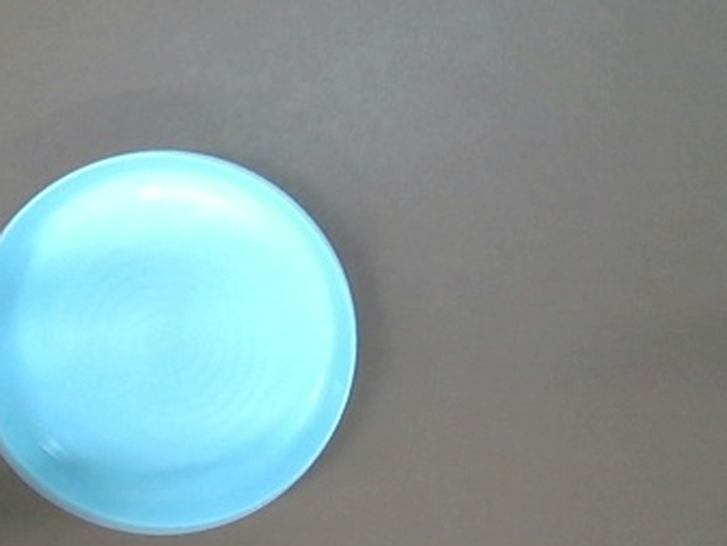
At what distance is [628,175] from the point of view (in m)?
0.438

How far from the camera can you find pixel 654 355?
45.2 cm

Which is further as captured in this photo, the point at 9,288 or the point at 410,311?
the point at 410,311

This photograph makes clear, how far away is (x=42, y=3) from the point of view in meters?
0.378

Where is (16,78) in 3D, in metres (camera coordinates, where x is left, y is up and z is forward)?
(0.161, 0.090, 0.379)

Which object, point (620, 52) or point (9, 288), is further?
point (620, 52)

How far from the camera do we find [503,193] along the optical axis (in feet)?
1.404

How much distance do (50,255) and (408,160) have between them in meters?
0.179

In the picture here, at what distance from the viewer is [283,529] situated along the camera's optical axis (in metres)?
0.426

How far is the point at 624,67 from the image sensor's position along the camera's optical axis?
43.2 centimetres

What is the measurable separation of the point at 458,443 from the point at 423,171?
140 mm

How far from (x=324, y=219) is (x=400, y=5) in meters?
0.104

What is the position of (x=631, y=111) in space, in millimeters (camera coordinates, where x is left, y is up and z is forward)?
(-127, 76, 434)

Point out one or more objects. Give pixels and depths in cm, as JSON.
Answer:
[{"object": "plate", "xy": [165, 344], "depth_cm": 40.5}]

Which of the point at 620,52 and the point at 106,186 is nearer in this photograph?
the point at 106,186

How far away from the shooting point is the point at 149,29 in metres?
0.389

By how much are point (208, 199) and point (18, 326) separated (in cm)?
11.2

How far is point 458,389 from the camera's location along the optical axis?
435 millimetres
